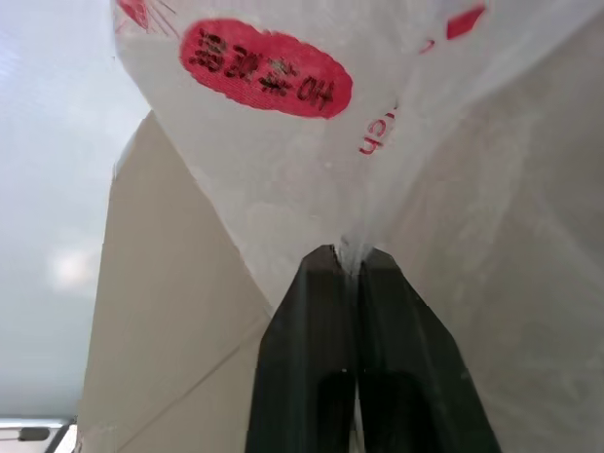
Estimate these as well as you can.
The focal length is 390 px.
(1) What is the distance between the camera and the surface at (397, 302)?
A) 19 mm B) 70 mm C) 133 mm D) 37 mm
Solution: B
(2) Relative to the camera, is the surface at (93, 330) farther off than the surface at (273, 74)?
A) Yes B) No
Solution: A
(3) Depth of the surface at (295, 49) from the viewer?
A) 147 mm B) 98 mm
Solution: A
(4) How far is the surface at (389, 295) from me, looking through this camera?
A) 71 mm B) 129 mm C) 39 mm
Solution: A
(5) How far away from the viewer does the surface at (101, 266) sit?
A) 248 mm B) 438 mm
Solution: B
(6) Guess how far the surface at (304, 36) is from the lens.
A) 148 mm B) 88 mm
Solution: A
